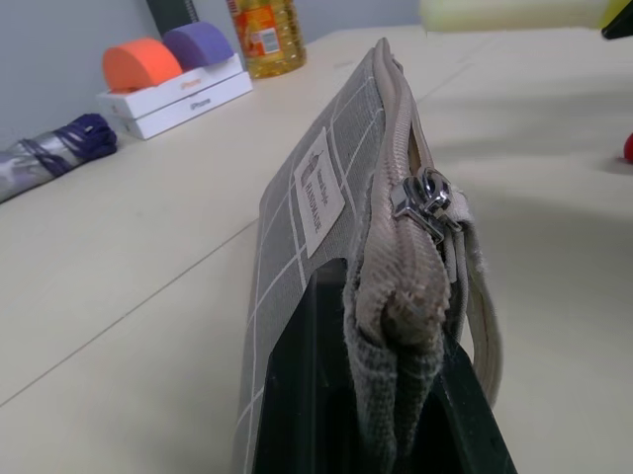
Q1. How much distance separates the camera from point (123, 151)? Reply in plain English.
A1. Close to 483 mm.

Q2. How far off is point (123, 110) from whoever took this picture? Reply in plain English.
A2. Roughly 489 mm from the viewpoint.

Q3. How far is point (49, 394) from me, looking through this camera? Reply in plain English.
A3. Depth: 185 mm.

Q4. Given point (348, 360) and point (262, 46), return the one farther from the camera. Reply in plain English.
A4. That's point (262, 46).

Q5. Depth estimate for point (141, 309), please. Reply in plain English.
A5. I'd say 224 mm.

